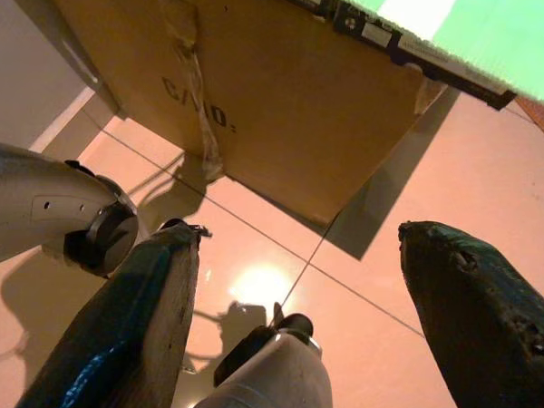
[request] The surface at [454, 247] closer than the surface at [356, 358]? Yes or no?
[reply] Yes.
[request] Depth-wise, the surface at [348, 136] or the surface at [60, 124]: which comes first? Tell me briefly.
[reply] Closer: the surface at [348, 136]
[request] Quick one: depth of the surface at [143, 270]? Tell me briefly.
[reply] Close to 7.2 cm.
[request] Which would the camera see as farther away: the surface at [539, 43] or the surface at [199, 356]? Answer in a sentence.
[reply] It's the surface at [199, 356].
